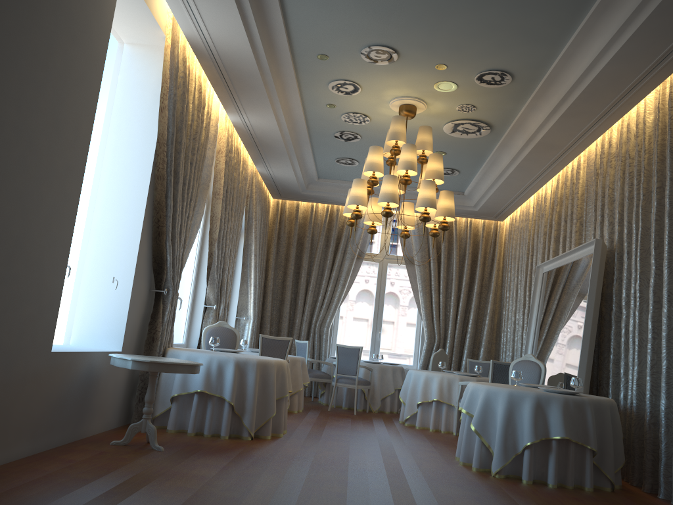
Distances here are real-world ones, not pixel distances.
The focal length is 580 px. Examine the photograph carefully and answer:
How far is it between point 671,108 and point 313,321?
309 inches

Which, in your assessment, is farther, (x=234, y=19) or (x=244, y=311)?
(x=244, y=311)

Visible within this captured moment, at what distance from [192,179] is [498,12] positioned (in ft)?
12.5

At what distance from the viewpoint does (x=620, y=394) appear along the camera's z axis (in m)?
6.39

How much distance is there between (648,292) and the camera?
6.15 metres

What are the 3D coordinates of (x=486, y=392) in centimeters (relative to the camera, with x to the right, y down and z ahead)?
(151, 140, 586)

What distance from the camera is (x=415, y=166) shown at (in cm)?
708

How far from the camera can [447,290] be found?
484 inches

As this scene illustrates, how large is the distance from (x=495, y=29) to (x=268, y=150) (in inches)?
179

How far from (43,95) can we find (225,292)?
5.31 meters

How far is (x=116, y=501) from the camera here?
345 cm

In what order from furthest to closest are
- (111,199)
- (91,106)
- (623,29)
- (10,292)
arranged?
(111,199) > (623,29) > (91,106) > (10,292)

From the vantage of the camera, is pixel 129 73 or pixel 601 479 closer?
pixel 601 479

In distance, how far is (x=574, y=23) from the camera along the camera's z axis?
5.56 m

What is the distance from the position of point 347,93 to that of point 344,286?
210 inches

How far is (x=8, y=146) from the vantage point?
12.1ft

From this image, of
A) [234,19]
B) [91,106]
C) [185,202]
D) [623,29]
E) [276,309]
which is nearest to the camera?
[91,106]

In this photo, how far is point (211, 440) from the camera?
5.79 metres

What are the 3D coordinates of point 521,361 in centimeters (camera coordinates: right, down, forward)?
(234, 139, 738)

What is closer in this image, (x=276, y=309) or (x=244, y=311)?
(x=244, y=311)

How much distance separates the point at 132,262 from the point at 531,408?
4.19 m

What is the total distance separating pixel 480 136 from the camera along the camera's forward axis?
849 cm

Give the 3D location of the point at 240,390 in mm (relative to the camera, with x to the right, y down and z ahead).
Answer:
(-1014, 1451, 6141)
